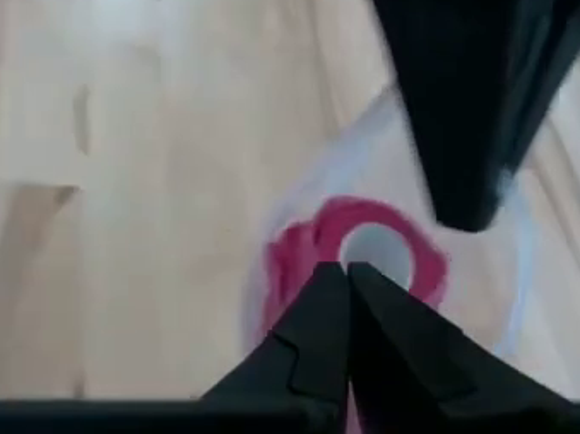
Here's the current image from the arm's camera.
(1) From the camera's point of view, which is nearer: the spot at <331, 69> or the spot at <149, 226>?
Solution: spot at <149, 226>
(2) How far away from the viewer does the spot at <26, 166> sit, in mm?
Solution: 273
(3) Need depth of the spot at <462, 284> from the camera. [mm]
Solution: 381
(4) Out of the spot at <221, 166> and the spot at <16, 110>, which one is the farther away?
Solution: spot at <221, 166>
